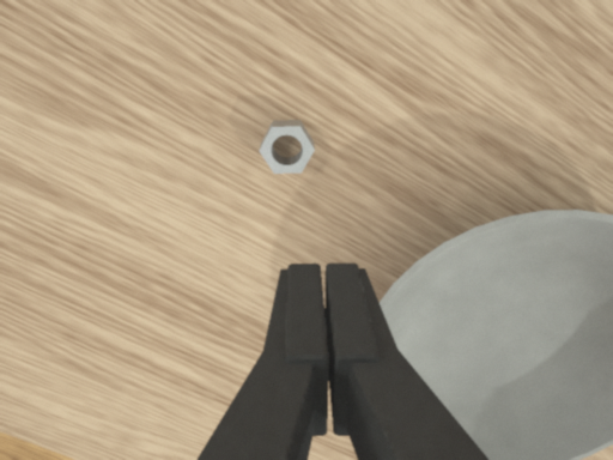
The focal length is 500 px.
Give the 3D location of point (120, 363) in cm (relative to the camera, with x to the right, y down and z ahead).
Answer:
(-9.7, 7.0, 26.1)

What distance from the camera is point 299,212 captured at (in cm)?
22.3

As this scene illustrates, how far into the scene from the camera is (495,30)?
0.19 m

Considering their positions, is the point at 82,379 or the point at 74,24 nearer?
the point at 74,24

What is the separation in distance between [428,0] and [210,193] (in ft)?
0.38

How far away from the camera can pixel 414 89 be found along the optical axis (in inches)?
7.83

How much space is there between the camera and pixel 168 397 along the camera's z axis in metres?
0.27

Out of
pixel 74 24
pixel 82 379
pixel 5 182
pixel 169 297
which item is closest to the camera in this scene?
pixel 74 24

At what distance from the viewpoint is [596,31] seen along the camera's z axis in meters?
0.19

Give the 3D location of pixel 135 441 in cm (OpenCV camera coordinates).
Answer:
(-9.8, 12.1, 28.7)

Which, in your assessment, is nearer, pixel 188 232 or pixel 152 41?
pixel 152 41

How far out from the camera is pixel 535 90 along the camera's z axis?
0.20m

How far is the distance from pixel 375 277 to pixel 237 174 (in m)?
0.08

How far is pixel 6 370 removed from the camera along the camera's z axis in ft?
0.86

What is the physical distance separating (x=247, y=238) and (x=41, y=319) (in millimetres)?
113

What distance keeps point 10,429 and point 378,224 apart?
0.778ft

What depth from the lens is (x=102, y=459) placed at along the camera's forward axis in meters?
0.29
